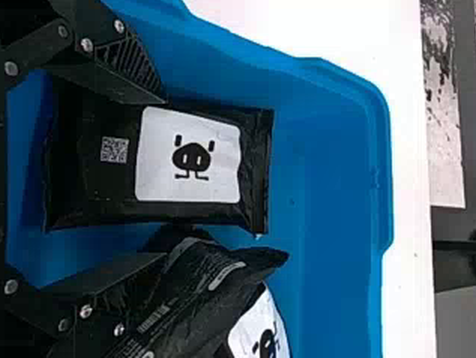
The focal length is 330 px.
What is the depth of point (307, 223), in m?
0.272
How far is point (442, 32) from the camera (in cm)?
203.8
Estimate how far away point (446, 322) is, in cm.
166.7
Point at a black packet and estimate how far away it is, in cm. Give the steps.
Location: (155, 167)
Endpoints: (45, 154), (267, 167)
Size in pixels = √((267 - 45)² + (167 - 154)²) = 222 px
Real size ≈ 13.2 cm
Distance from the camera = focal length · real size / size in pixels = 330 · 13.2 / 222 = 19.6 cm
